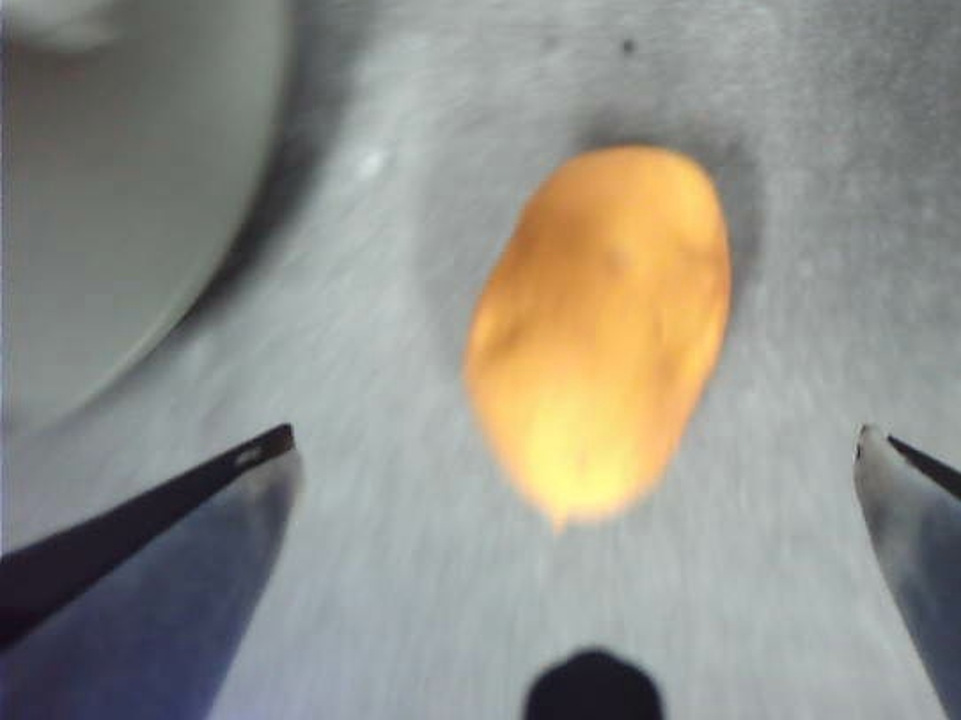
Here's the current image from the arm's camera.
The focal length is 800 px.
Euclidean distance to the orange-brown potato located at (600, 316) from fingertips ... 55 mm
